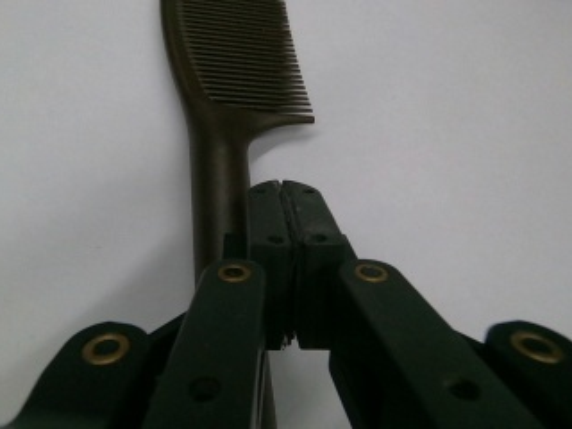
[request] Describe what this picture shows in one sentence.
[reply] A dark brown comb with a handle lies on a plain pale surface, with a black gripper's closed jaws in front of it.
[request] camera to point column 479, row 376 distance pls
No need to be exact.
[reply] 5 cm
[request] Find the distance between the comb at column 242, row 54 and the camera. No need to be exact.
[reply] 15 cm
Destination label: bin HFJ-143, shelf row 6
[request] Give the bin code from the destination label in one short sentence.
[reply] The bin code is HFJ-143.
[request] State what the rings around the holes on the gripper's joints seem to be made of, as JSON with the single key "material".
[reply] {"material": "brass-coloured metal"}
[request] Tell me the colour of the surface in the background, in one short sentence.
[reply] The surface is a plain white or pale grey.
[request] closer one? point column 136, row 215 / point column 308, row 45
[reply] point column 136, row 215
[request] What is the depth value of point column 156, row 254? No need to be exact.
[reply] 12 cm
